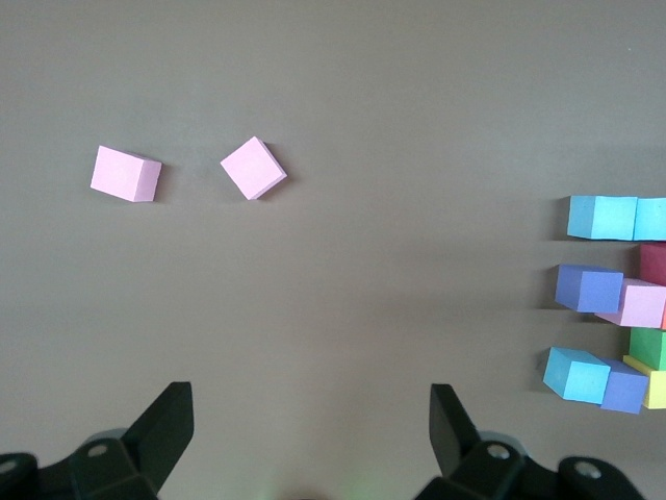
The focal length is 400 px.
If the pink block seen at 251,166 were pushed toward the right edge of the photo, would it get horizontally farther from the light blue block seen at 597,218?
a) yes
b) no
b)
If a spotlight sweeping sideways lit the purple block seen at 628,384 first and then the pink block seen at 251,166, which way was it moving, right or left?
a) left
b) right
a)
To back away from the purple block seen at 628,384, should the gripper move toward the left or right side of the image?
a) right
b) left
b)
